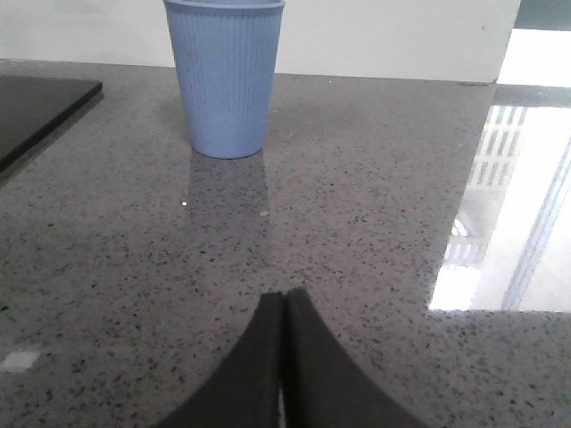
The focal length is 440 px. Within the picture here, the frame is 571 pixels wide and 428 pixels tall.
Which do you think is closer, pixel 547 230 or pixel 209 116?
pixel 547 230

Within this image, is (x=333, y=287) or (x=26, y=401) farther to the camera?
(x=333, y=287)

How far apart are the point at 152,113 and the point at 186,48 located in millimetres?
139

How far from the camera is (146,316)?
19.0 centimetres

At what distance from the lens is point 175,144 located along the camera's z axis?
35.1 centimetres

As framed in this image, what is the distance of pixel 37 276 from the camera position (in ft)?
0.681

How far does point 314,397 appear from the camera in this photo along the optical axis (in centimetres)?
6.9

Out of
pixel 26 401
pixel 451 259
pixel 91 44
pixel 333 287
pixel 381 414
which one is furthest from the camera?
pixel 91 44

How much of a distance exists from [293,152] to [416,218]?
0.388 feet

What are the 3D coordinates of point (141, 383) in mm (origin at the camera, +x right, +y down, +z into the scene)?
(-52, 66, 162)

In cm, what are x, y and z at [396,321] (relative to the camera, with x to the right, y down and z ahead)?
(5.1, 5.3, 19.7)

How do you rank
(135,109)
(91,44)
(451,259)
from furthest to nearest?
(91,44) → (135,109) → (451,259)

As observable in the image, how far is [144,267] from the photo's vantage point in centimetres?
21.7

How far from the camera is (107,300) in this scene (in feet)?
0.645

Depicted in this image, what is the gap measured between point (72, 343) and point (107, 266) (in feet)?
0.157

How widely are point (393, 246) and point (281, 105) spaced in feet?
0.814

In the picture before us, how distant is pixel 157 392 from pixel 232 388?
10.3 centimetres

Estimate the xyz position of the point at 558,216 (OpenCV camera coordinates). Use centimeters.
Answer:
(18.0, 0.8, 28.9)

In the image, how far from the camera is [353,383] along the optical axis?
2.86 inches

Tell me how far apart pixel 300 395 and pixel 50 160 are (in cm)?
30.0

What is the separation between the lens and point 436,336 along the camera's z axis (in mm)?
191

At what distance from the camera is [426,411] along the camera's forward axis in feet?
0.523

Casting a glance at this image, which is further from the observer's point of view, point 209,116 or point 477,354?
point 209,116
